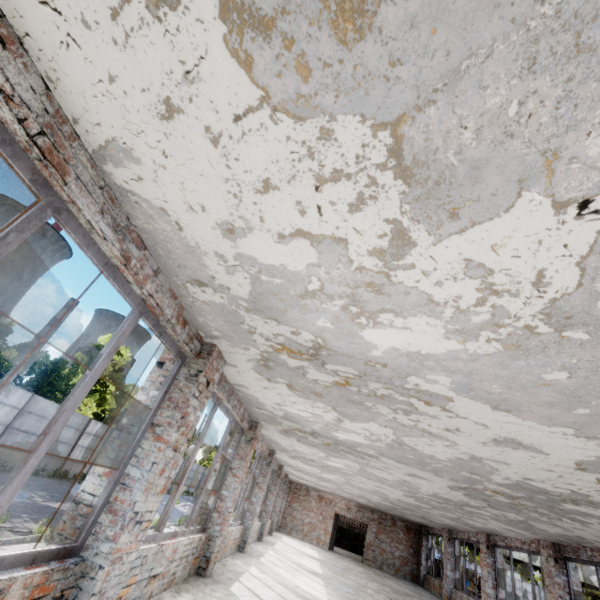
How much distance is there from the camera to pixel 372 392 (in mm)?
4027

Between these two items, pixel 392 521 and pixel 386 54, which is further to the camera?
pixel 392 521

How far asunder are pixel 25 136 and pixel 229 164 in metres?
1.13

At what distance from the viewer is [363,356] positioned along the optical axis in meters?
3.29

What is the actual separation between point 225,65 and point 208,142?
43 cm

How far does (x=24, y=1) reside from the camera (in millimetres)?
1409

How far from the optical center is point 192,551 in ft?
18.9

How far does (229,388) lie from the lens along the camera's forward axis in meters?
5.73

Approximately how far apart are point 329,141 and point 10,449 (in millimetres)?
24066

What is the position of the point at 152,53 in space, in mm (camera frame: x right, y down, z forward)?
(-705, -1174, 1432)

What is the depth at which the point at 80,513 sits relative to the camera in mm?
3176

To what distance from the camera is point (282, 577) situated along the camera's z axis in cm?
866

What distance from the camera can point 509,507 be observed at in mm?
7473

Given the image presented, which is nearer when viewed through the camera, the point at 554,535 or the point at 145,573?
the point at 145,573

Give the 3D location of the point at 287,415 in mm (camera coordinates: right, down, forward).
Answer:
(-274, 2510, 6504)

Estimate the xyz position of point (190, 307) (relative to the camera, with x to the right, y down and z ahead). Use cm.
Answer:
(-130, 9, 356)

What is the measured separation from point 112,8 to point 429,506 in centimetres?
1519

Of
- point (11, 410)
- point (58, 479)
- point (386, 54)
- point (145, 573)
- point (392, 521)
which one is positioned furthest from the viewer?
point (392, 521)

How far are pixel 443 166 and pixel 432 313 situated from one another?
1230mm

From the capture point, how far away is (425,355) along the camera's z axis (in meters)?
2.90

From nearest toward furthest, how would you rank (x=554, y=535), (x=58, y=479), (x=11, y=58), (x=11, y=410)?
(x=11, y=58)
(x=554, y=535)
(x=11, y=410)
(x=58, y=479)

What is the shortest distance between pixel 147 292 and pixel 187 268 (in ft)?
1.57

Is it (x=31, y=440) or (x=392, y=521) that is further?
(x=392, y=521)
